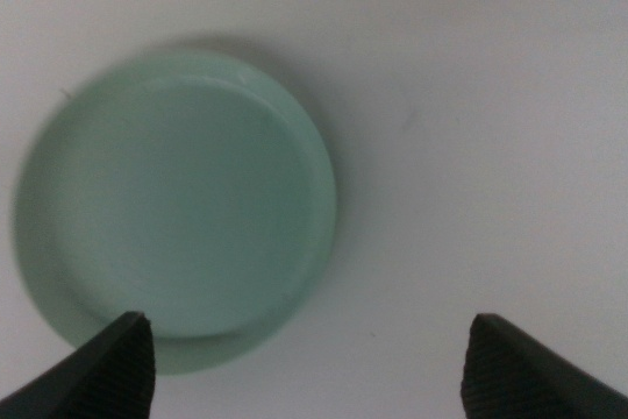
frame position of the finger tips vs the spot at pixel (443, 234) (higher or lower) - Lower.
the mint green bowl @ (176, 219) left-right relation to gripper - Left.
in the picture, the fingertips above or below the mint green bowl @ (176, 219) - Below.
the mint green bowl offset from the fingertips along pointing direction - 18.8cm.
